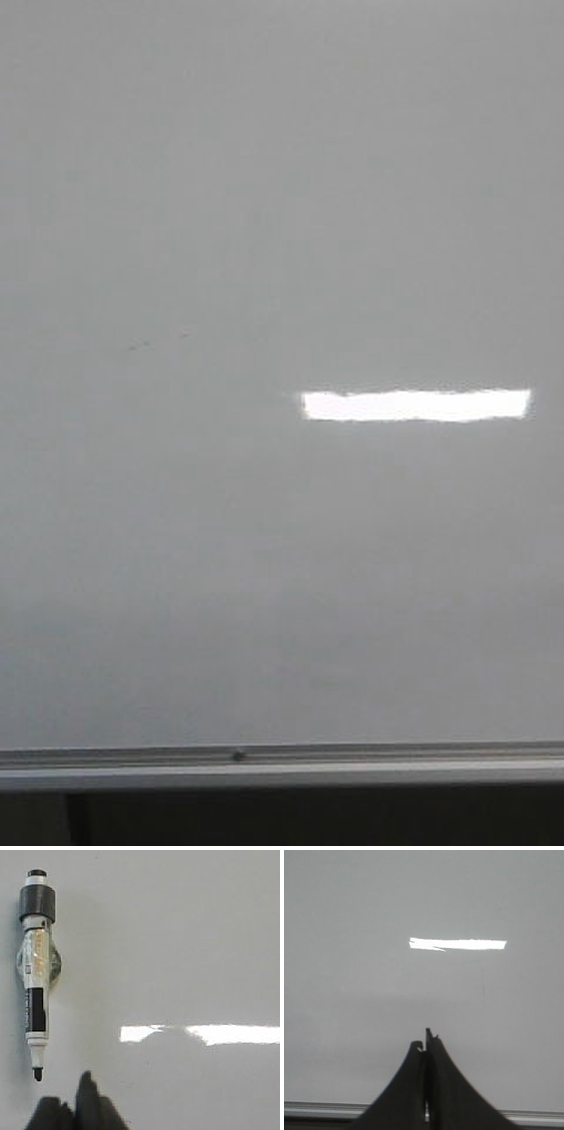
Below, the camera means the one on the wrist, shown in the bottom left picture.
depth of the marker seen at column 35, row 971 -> 0.343 metres.
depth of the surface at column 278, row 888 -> 0.394 metres.
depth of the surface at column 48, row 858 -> 0.384 metres.
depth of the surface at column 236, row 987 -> 0.379 metres.
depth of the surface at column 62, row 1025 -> 0.363 metres.
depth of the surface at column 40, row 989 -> 0.340 metres.
